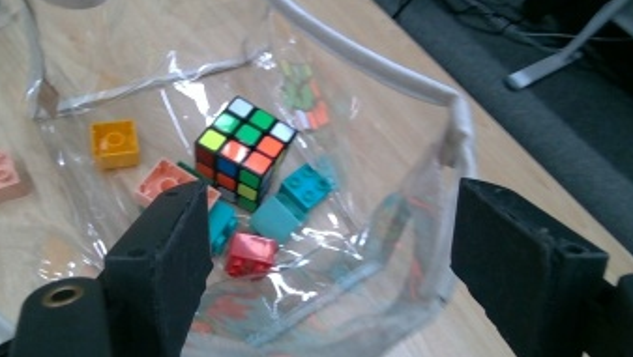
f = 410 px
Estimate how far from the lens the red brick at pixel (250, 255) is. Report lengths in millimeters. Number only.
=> 279
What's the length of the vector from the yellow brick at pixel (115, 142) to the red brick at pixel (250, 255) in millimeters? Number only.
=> 142
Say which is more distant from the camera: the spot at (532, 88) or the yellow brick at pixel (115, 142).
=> spot at (532, 88)
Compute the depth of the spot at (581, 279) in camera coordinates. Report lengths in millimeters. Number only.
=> 67
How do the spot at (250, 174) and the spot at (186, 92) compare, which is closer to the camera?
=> spot at (250, 174)
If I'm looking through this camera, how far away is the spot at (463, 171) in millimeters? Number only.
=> 147
